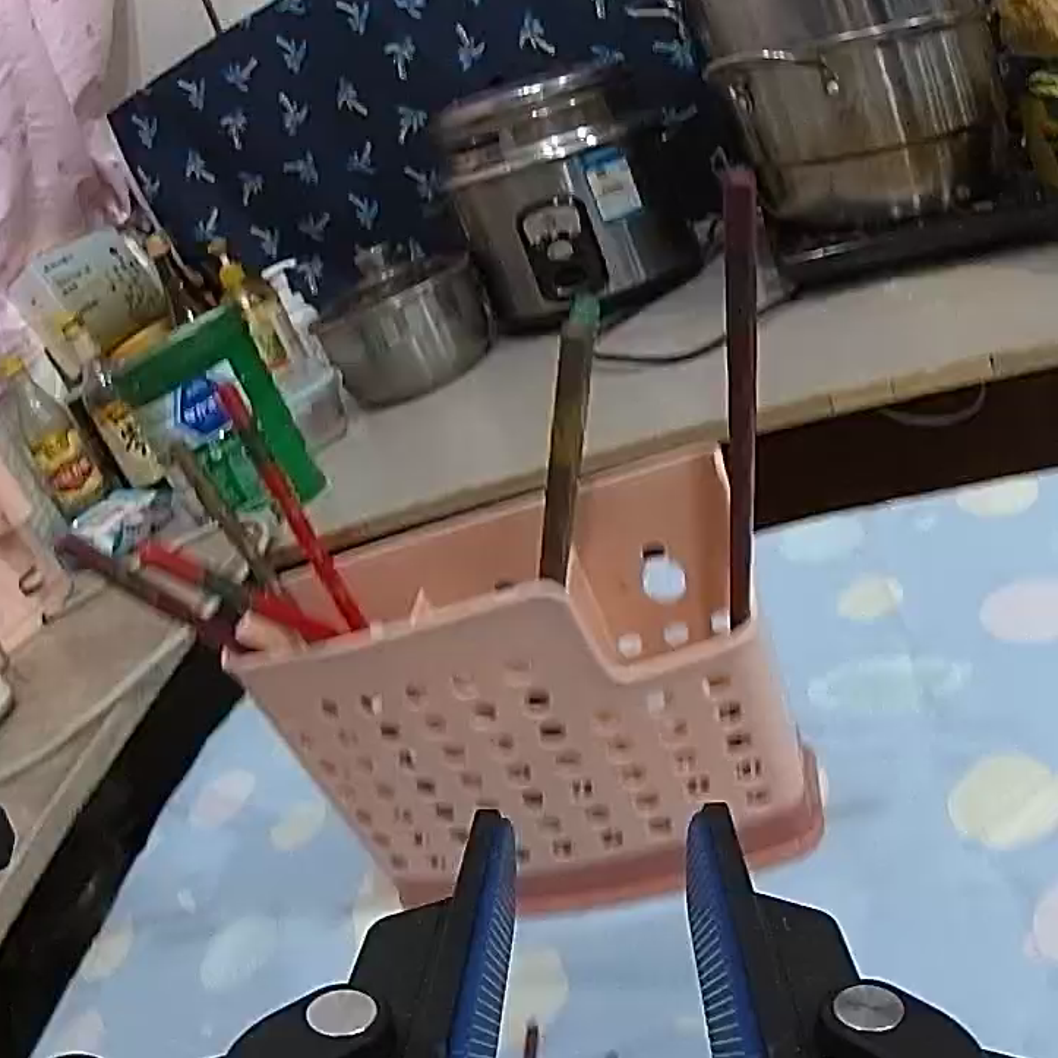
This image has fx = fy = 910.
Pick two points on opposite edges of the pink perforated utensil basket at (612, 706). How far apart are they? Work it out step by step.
True size ≈ 15.9 cm
Edge pixels: (461, 517), (582, 904)
Size in the image = √((582 - 461)² + (904 - 517)²) = 405 px
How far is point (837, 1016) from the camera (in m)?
0.07
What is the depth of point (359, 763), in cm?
32.9
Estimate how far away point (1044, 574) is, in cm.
40.6
